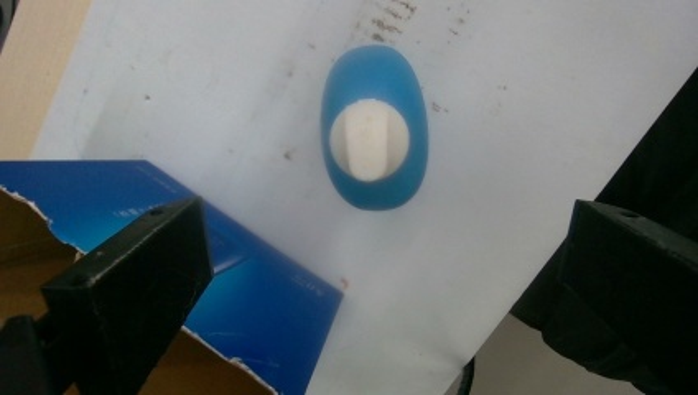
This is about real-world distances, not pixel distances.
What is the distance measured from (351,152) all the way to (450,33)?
0.750ft

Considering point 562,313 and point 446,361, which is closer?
point 446,361

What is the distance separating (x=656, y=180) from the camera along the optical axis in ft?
1.334

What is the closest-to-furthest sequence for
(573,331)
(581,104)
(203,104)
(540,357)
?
(581,104)
(203,104)
(573,331)
(540,357)

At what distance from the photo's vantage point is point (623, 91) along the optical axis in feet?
0.980

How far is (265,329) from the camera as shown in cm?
23.9

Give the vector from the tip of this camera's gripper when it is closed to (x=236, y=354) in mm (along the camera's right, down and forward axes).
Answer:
(-75, 83, 91)

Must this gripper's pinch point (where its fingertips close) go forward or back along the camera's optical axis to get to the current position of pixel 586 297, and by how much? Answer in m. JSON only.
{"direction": "back", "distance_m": 0.027}

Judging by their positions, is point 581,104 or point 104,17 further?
point 104,17

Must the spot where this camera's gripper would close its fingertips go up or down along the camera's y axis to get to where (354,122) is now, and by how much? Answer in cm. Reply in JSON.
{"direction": "up", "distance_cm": 3.7}

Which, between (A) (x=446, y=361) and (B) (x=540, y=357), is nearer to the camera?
(A) (x=446, y=361)

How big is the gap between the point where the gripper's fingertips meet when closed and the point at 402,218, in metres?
0.229

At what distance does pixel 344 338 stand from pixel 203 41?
12.72 inches

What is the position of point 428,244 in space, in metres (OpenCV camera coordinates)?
(0.075, 0.044, 0.339)

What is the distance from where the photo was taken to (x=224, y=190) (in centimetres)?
35.8

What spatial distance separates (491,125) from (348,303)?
21.6 cm

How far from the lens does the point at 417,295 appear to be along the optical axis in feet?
1.139

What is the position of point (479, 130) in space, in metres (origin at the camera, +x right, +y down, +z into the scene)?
(0.116, -0.060, 0.318)

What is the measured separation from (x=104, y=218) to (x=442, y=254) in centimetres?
27.5

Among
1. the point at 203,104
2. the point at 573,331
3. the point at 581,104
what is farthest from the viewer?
the point at 573,331

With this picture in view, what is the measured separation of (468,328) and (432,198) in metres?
0.133

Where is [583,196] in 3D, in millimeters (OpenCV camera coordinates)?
(208, -1, 315)

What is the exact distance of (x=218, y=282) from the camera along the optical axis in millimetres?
255

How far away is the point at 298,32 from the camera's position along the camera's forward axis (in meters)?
0.327

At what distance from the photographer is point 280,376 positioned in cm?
20.9

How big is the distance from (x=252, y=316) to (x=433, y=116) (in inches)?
8.83

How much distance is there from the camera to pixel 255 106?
1.122 ft
